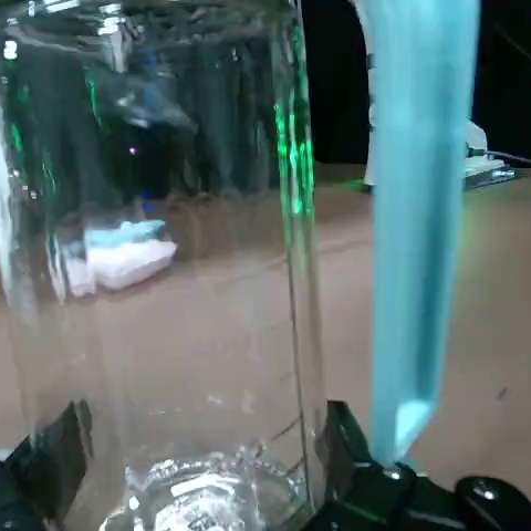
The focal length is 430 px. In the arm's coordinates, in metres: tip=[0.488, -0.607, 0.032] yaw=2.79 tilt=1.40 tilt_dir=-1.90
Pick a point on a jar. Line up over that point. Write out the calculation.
Jar: at (144, 127)
Where the gripper would land: (221, 483)
Offset right in the picture ≈ 0.005 m (as if seen from straight overhead; perspective puts the point's pixel left of the landing spot)
Offset up in the picture ≈ -0.030 m (as if seen from straight overhead; perspective puts the point's pixel above the landing spot)
Picture right, in the arm's axes = (cos(yaw), sin(yaw)) = (cos(2.79), sin(2.79)) = (-0.939, 0.344)
Picture up, in the arm's axes = (-sin(yaw), cos(yaw)) = (-0.344, -0.939)
Move = offset right × picture right + offset up × picture up = 0.005 × (-0.939, 0.344) + (-0.030) × (-0.344, -0.939) = (0.006, 0.030) m
Target = tip + move = (0.488, -0.607) + (0.006, 0.030) = (0.494, -0.577) m
Distance to move = √(0.006² + 0.030²) = 0.031 m
Lined up before moving (within 0.02 m)? 0.031 ≥ 0.02, so no
